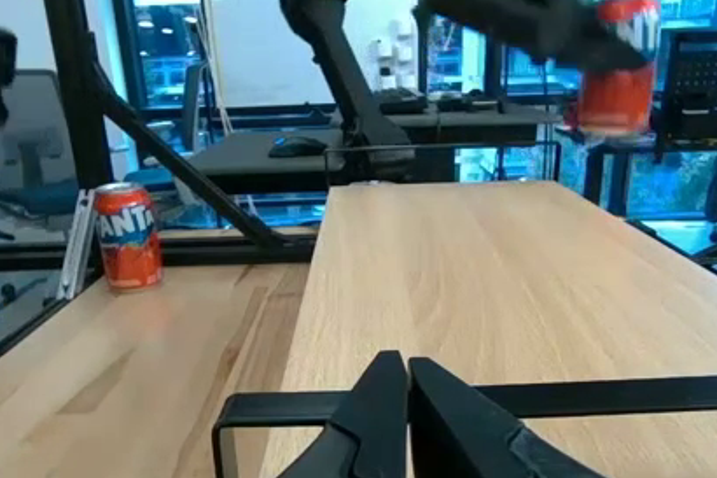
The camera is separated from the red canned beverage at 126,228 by 67.3 centimeters.
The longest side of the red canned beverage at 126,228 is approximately 12.8 centimeters.
